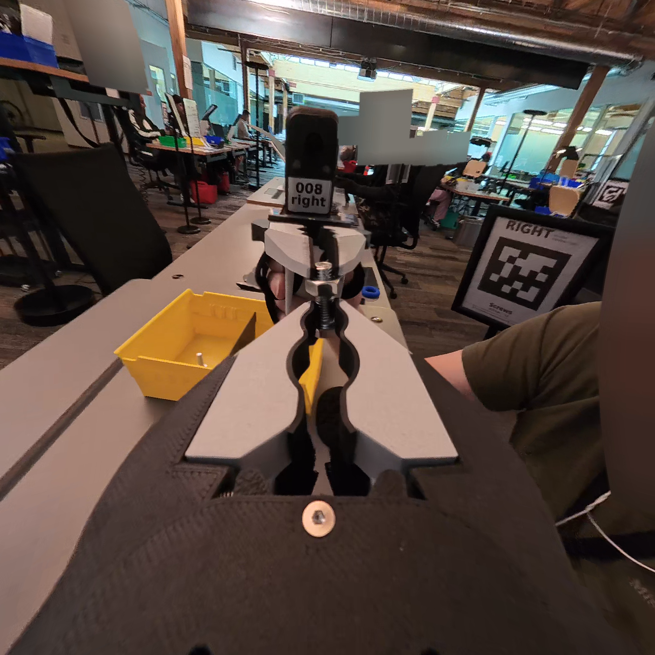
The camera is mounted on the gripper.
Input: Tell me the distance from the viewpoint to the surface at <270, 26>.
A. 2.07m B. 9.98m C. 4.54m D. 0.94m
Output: C.
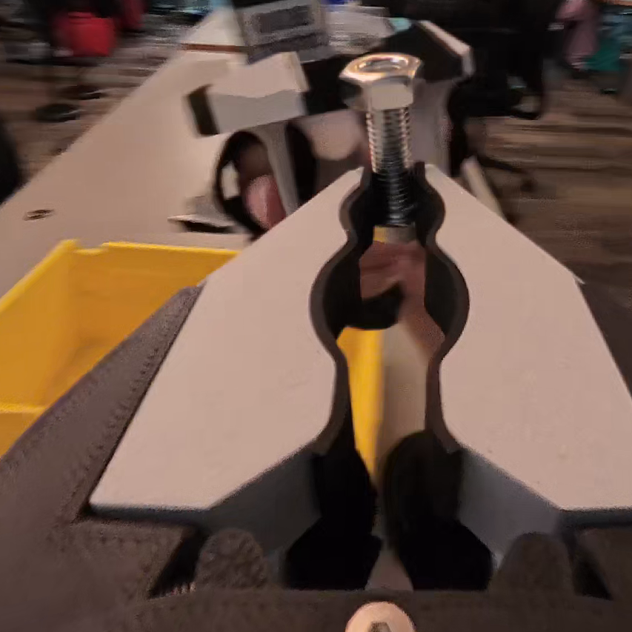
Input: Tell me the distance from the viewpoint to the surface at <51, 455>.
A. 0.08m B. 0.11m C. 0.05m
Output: A.
